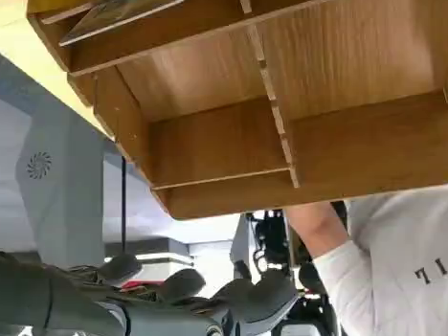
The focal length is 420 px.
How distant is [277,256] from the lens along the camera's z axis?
209.0cm

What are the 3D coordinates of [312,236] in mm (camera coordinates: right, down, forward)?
(186, 148, 905)

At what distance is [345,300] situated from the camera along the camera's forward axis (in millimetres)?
894

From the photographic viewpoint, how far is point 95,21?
175mm

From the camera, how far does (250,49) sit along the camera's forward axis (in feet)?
0.86

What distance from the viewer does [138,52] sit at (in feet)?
0.68

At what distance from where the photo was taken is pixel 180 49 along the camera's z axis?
26.1 cm

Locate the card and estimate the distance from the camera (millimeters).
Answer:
(131, 3), 174 millimeters

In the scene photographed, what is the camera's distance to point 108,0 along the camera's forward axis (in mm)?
188

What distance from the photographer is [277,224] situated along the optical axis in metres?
2.17
